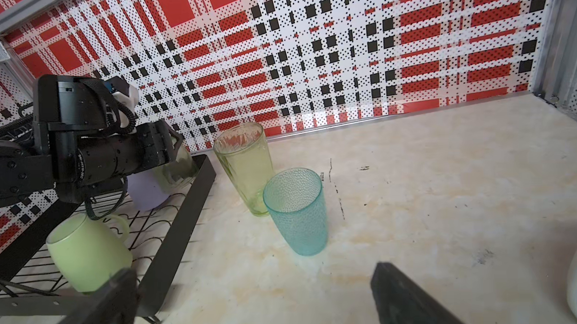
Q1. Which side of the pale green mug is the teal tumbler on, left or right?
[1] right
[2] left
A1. [1]

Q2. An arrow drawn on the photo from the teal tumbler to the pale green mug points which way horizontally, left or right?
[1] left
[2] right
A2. [1]

